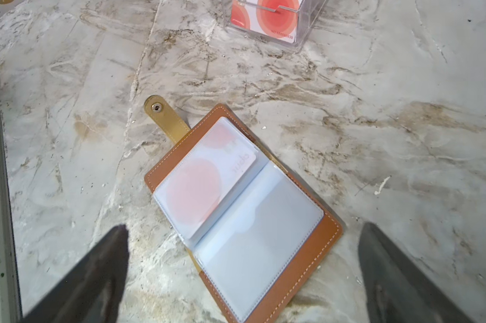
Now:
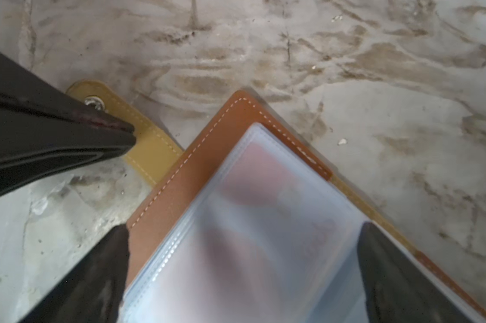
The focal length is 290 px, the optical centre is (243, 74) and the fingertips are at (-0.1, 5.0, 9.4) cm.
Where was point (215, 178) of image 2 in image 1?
[202, 139]
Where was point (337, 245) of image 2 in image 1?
[248, 164]
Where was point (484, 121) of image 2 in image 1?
[333, 118]
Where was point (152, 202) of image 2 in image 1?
[173, 150]
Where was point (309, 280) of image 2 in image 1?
[233, 178]
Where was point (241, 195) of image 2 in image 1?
[211, 144]
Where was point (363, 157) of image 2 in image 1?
[273, 134]
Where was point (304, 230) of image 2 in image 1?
[235, 158]
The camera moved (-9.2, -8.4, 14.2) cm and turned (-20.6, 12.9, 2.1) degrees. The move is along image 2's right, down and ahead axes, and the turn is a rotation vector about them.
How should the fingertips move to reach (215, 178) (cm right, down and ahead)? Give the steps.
Same point in image 1: (202, 139)
Lens distortion: small
Corrected for the turn = (202, 139) rotated by (20.6, -12.9, -2.1) degrees = (133, 36)
Parallax in y = 36 - 178 = -142 px
Pixels from centre = 36 - 74 = -38 px
Depth = (focal length × move down - pixels from centre × move ahead) / parallax = (290 × (-8.4) - (-38) × 14.2) / (-142) = (-2436 - (-539.6)) / (-142) = -1896.4 / (-142) = 13.4 cm
Right of the camera ≈ -1.3 cm
Down from the camera ≈ 4.5 cm
Offset = (right, down, depth) - fingertips = (-1.3, 4.5, 13.4) - (-0.1, 5.0, 9.4) = (-1.2, -0.5, 4.0) cm
Is that point where the fingertips would close? no
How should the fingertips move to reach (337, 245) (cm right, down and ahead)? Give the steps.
Same point in image 1: (248, 164)
Lens distortion: small
Corrected for the turn = (248, 164) rotated by (20.6, -12.9, -2.1) degrees = (184, 58)
Parallax in y = 58 - 245 = -187 px
Pixels from centre = 58 - 74 = -16 px
Depth = (focal length × move down - pixels from centre × move ahead) / parallax = (290 × (-8.4) - (-16) × 14.2) / (-187) = (-2436 - (-227.2)) / (-187) = -2208.8 / (-187) = 11.8 cm
Right of the camera ≈ 3.8 cm
Down from the camera ≈ 6.5 cm
Offset = (right, down, depth) - fingertips = (3.8, 6.5, 11.8) - (-0.1, 5.0, 9.4) = (3.9, 1.5, 2.4) cm
Is that point where the fingertips would close? no
